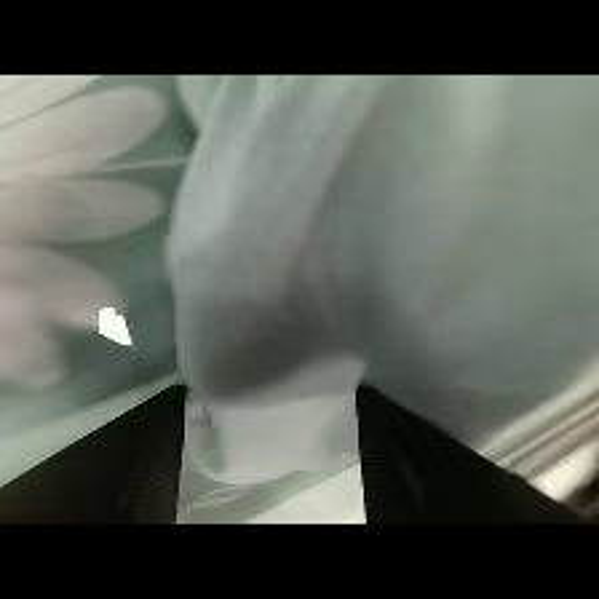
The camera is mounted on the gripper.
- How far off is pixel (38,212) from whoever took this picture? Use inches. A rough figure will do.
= 5
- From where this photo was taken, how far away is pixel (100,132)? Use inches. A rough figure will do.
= 5
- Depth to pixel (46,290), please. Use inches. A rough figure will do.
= 5
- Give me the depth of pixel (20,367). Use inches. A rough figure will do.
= 6
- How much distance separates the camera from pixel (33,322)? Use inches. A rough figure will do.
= 5
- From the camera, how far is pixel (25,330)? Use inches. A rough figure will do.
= 5
